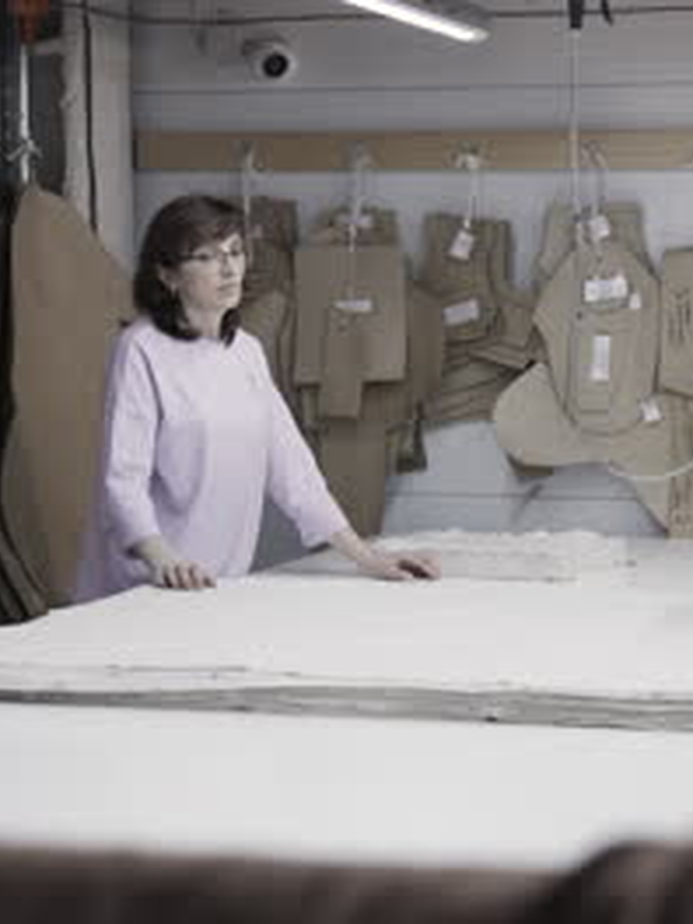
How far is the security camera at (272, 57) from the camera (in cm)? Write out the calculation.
Opposite edges: (242, 56), (296, 56)
Real size ≈ 17.0 cm
Size in pixels = 296 - 242 = 54 px
Focal length ≈ 2090 px
Depth = focal length × real size / size in pixels = 2090 × 17.0 / 54 = 658.0 cm
